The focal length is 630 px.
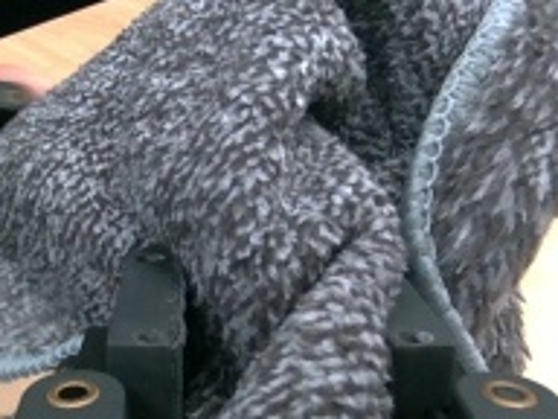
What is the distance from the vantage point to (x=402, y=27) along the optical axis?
0.10 m

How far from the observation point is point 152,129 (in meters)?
0.09

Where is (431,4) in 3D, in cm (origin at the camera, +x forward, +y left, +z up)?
(9.9, -2.2, 3.0)

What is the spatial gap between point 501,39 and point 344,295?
0.152 ft

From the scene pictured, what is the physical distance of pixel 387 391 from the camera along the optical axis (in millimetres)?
73

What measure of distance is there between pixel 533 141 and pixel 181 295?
51 mm

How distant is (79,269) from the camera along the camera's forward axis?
0.307 feet

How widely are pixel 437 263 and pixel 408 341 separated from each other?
17mm

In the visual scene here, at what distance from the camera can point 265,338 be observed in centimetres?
8.0

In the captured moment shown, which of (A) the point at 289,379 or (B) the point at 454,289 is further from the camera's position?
(B) the point at 454,289

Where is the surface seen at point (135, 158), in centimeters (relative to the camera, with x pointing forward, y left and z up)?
(9.1, 2.1, 0.7)

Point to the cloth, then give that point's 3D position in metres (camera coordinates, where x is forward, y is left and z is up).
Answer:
(315,199), at (0.084, -0.004, 0.001)

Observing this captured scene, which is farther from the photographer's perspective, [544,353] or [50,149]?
[544,353]

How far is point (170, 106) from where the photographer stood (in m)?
0.09

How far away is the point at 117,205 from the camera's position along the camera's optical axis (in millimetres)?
92

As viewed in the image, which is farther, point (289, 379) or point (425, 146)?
point (425, 146)

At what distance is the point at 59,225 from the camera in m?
0.10
